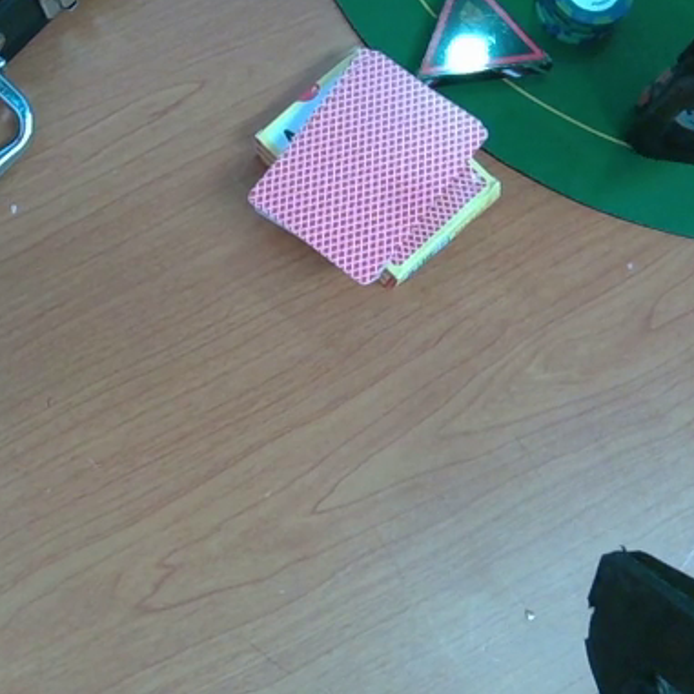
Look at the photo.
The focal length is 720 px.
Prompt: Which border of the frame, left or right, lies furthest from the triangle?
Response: left

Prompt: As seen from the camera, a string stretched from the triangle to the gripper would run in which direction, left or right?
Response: left

